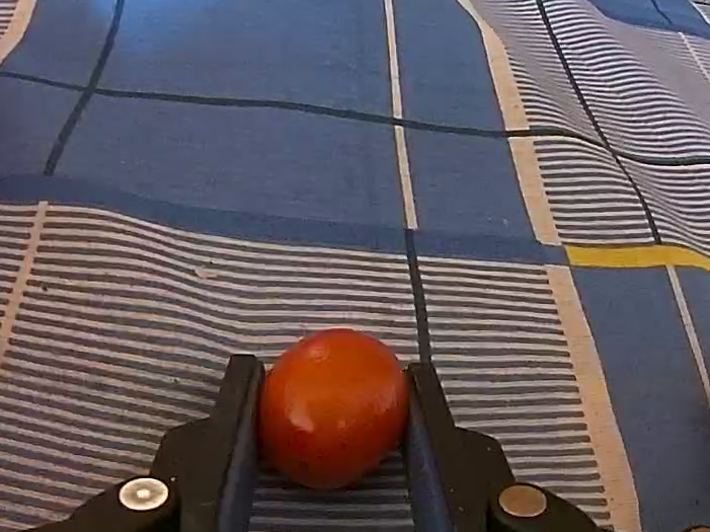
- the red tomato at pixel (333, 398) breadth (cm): 2.9
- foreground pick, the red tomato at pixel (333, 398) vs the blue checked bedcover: red tomato
